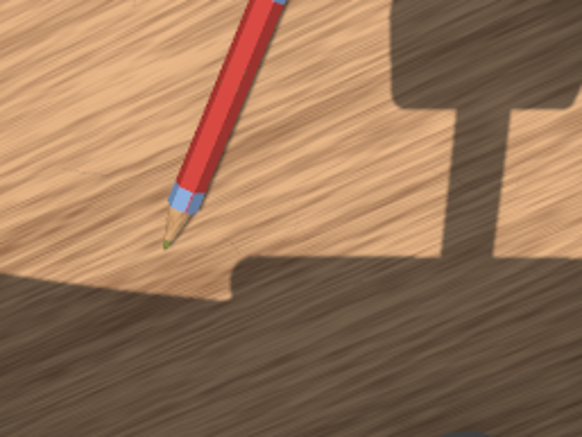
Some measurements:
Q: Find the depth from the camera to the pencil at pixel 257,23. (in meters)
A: 0.241 meters
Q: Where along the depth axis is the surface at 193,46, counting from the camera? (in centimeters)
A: 25.5 centimeters
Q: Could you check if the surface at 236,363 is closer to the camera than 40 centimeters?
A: Yes
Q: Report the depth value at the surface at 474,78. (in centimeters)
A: 24.3 centimeters
